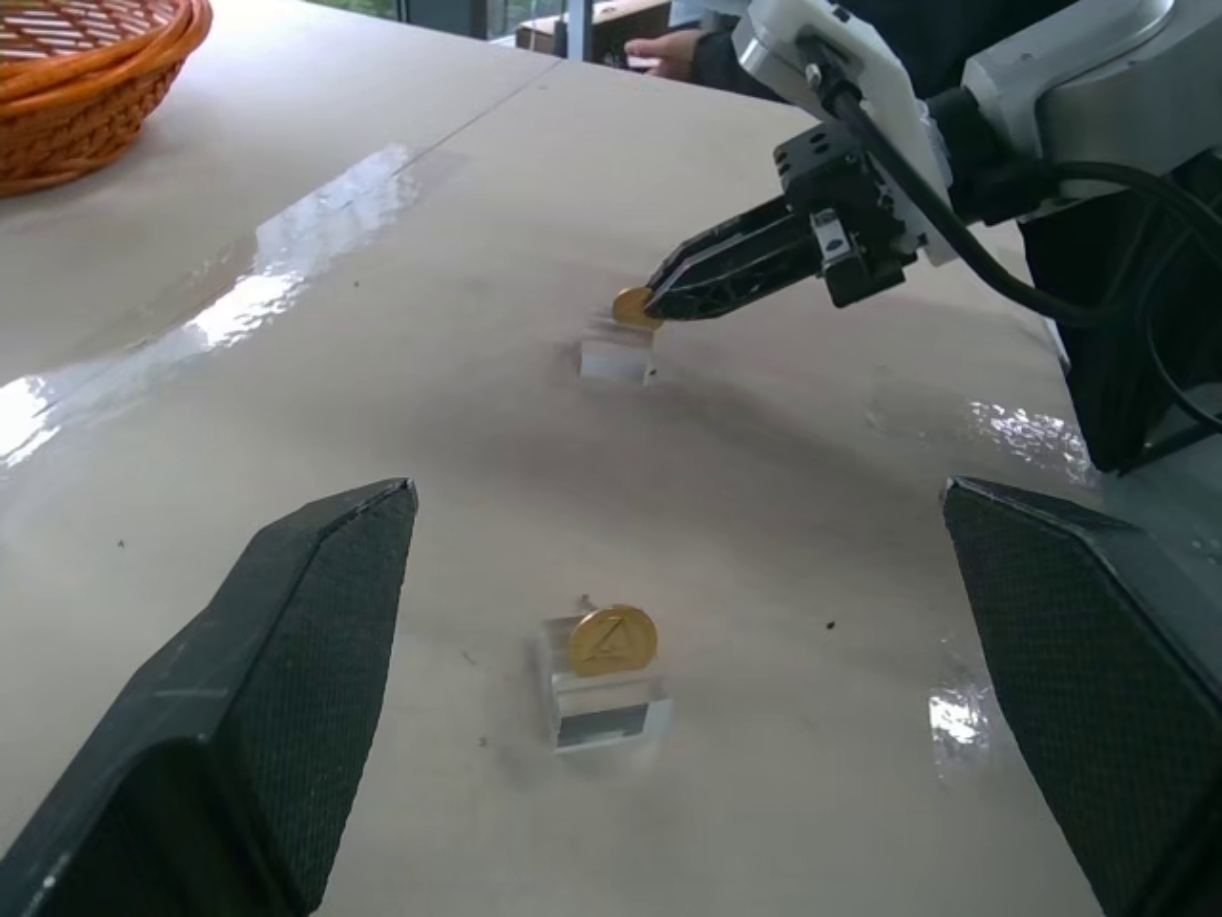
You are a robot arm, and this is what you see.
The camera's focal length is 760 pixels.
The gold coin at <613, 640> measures 2.2 cm across.
